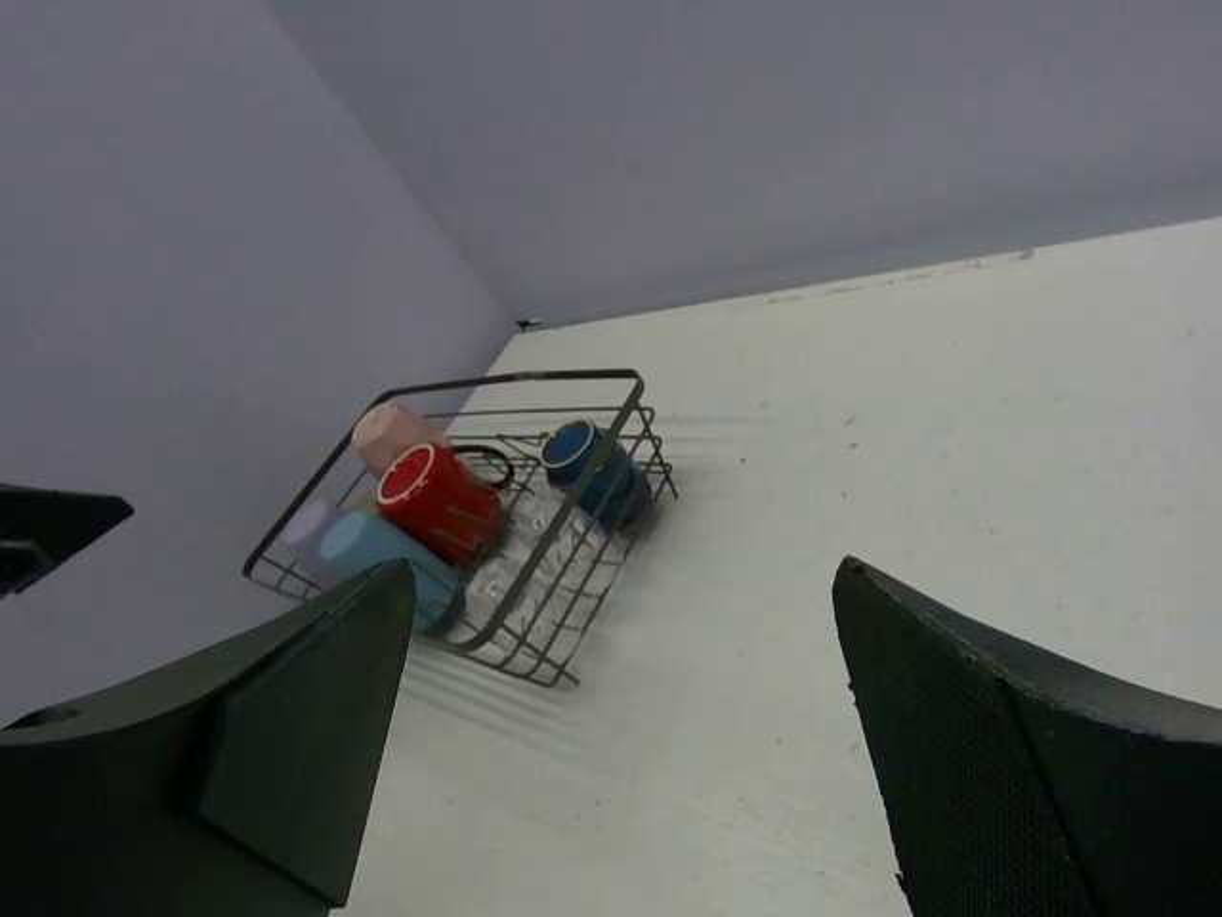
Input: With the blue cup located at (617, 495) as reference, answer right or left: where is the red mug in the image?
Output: Left.
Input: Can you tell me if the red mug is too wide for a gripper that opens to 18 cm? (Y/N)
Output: N.
